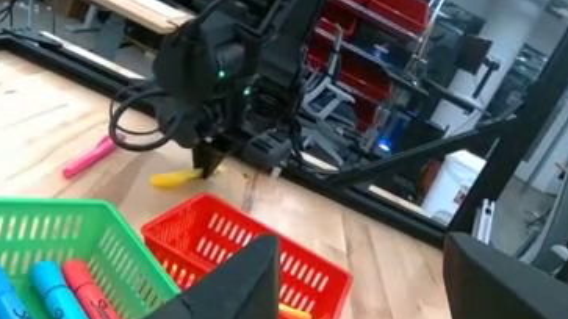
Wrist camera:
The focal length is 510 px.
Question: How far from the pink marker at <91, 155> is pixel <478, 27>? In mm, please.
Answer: 4492 mm

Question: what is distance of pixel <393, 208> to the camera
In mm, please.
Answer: 818 mm

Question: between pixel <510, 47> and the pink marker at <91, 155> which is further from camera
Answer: pixel <510, 47>

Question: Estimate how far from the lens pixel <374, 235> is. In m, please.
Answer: 0.727 m

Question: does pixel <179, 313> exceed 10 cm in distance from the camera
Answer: no

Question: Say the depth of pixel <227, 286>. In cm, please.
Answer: 7.9 cm

